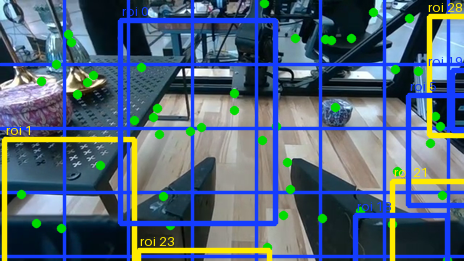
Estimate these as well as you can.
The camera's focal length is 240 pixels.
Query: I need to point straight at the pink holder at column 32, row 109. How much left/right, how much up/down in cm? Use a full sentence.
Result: For a straight-on approach to the pink holder at column 32, row 109, shift the end effector 19 cm left and 0 cm up.
